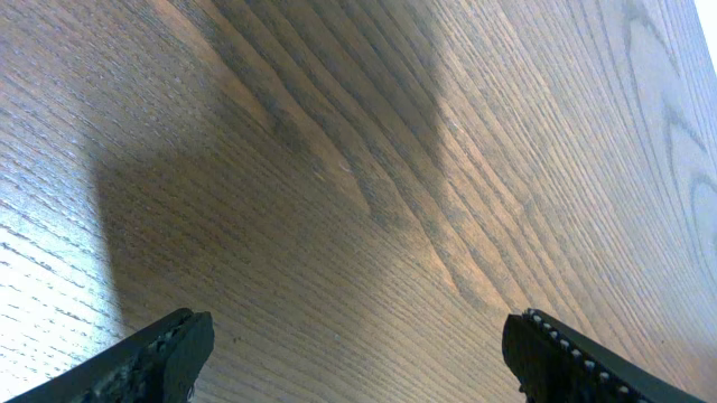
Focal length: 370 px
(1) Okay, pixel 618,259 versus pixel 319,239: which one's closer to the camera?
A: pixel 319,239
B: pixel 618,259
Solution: A
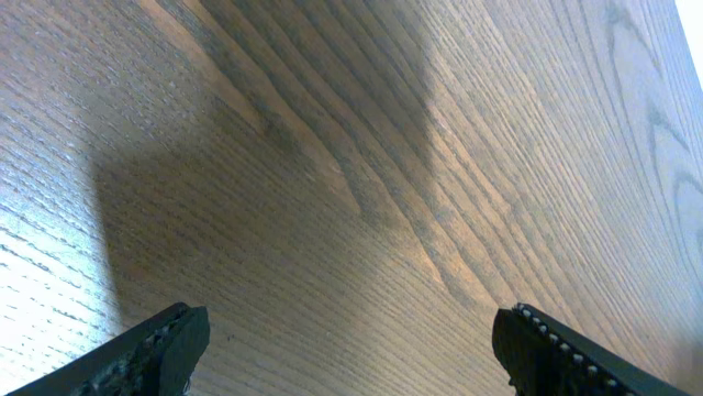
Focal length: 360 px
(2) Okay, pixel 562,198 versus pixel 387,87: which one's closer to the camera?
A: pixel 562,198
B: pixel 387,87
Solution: B
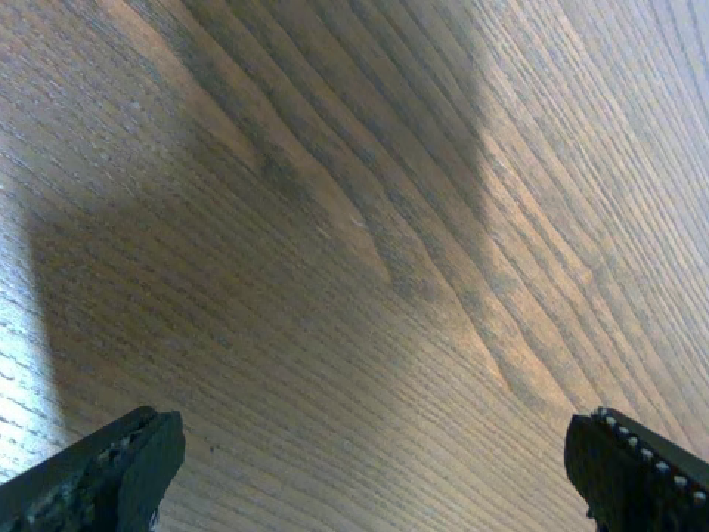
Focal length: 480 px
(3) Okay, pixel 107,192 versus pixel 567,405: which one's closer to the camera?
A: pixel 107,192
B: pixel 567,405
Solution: A
